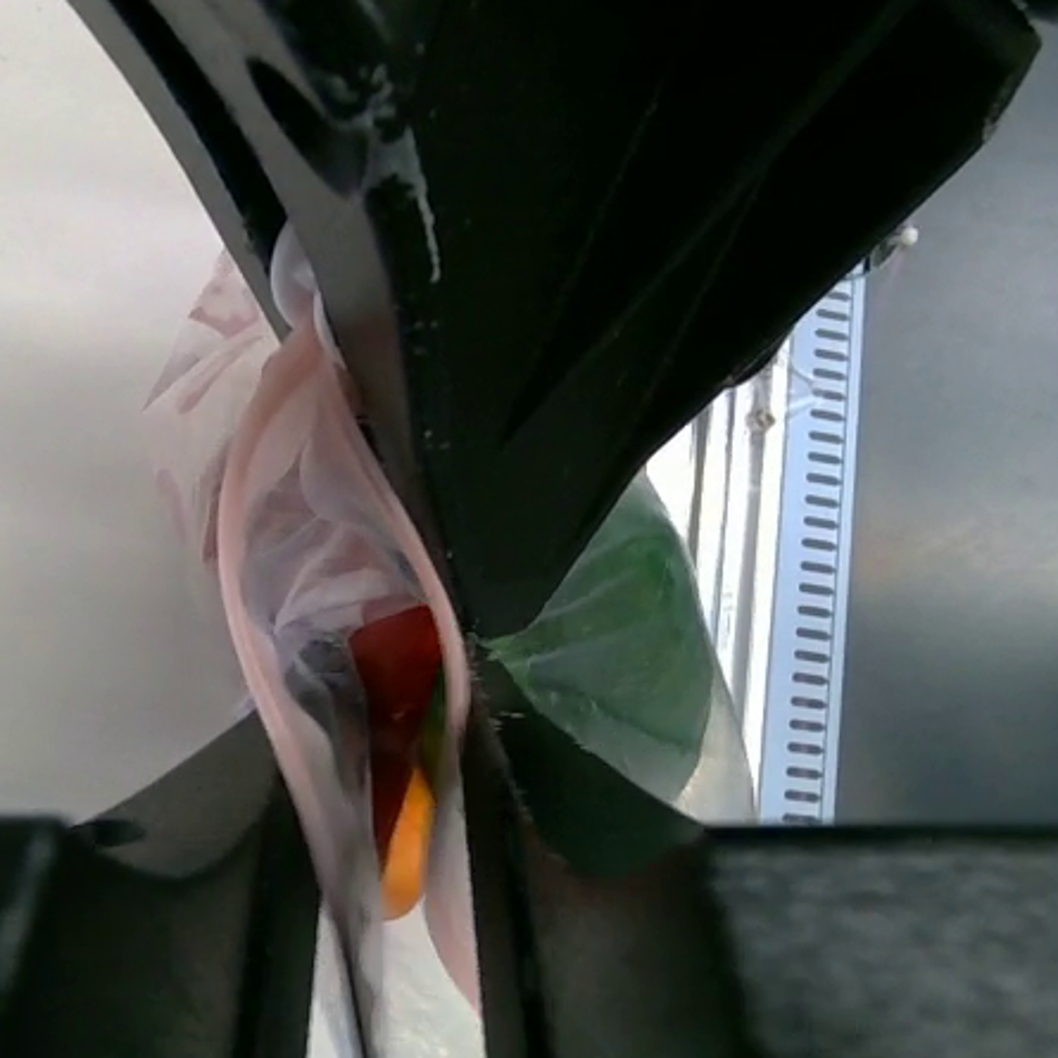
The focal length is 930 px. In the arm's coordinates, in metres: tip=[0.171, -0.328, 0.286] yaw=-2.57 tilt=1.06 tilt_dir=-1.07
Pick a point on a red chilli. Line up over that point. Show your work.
Red chilli: at (400, 664)
Spot straight below the gripper: (393, 641)
Gap right in the image ≈ -0.002 m
Gap up in the image ≈ -0.005 m
Image right, in the arm's axes = (cos(yaw), sin(yaw)) = (cos(-2.57), sin(-2.57)) = (-0.841, -0.541)
Image up, in the arm's axes = (-sin(yaw), cos(yaw)) = (0.541, -0.841)
Move = gap right × image right + gap up × image up = -0.002 × (-0.841, -0.541) + (-0.005) × (0.541, -0.841) = (-0.001, 0.005) m
New position = tip + move = (0.171, -0.328) + (-0.001, 0.005) = (0.170, -0.323) m
Distance to move = √((-0.001)² + 0.005²) = 0.005 m
Lined up before moving (within 0.02 m)? 0.005 < 0.02, so yes
